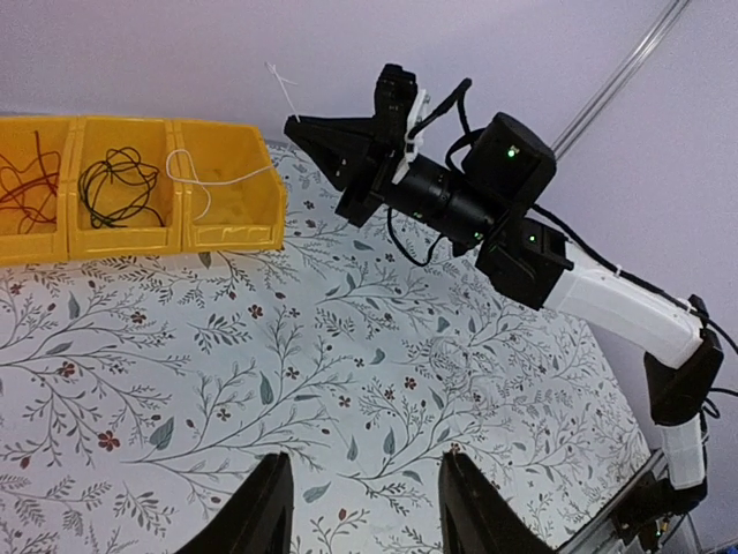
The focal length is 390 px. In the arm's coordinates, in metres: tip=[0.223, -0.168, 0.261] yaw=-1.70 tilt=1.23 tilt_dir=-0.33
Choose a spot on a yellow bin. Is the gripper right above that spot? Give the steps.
Yellow bin: pixel (24, 245)
Going straight down, the gripper lands at: (216, 521)
Offset right in the image ≈ -0.246 m
Offset up in the image ≈ 0.180 m
Image right, in the arm's axes = (cos(yaw), sin(yaw)) = (cos(-1.70), sin(-1.70)) = (-0.129, -0.992)
Image up, in the arm's axes = (-sin(yaw), cos(yaw)) = (0.992, -0.129)
Move = offset right × image right + offset up × image up = -0.246 × (-0.129, -0.992) + 0.180 × (0.992, -0.129) = (0.210, 0.221) m
Target = tip + move = (0.223, -0.168) + (0.210, 0.221) = (0.433, 0.053) m
Length of the move = √(0.210² + 0.221²) = 0.305 m
Lined up (within 0.02 m)? 0.305 ≥ 0.02, so no
